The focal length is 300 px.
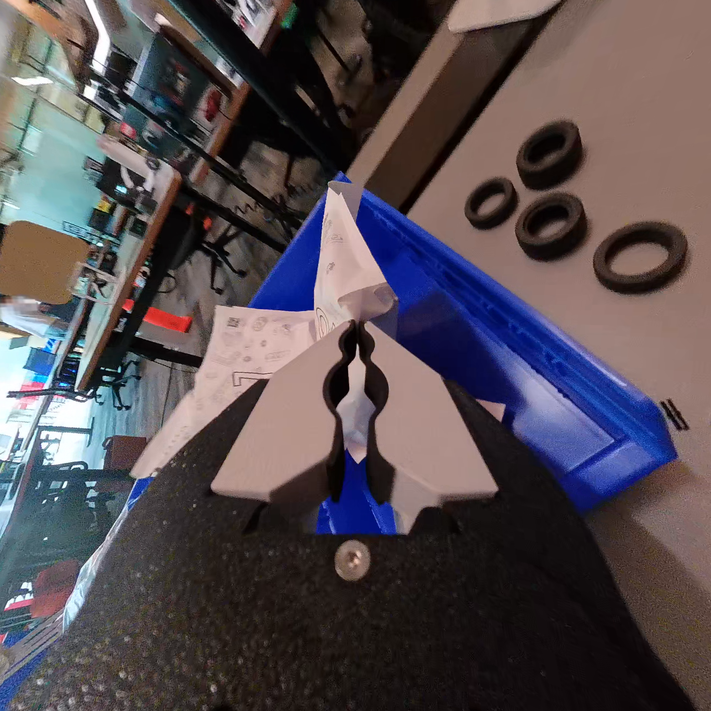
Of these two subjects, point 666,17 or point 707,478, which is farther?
point 666,17

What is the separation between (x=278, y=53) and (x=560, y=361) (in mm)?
1711

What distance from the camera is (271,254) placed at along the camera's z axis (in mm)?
2237

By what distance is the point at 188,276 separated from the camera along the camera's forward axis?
3.543 m

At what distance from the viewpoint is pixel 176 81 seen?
1.042 meters

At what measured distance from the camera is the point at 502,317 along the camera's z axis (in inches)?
7.13

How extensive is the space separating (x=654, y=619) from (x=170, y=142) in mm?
1684

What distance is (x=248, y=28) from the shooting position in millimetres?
1229

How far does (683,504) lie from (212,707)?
0.225 m

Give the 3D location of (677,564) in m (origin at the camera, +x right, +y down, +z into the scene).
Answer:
(0.163, 0.106, 0.151)

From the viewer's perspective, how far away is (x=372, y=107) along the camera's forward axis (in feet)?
5.907

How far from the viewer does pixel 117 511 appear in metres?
2.882

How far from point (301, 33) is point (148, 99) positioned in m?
0.675

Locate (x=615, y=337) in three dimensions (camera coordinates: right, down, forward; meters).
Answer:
(0.168, -0.011, 0.193)

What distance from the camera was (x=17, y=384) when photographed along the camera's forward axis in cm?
429.6

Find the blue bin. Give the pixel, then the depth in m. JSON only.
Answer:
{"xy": [500, 346], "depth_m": 0.236}

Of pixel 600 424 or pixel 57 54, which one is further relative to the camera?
pixel 57 54

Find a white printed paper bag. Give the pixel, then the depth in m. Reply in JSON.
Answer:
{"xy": [342, 254], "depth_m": 0.147}
